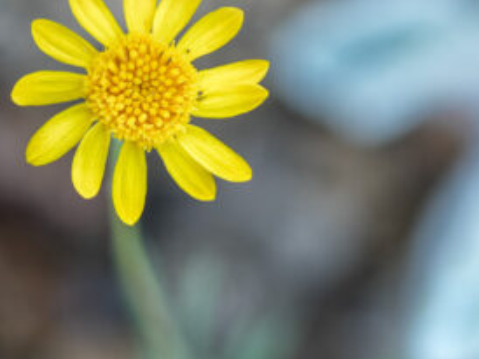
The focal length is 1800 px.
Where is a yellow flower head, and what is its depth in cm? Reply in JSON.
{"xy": [140, 90], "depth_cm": 12.0}
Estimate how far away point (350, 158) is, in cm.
19.0
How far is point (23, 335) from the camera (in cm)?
18.4
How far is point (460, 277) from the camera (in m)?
0.179
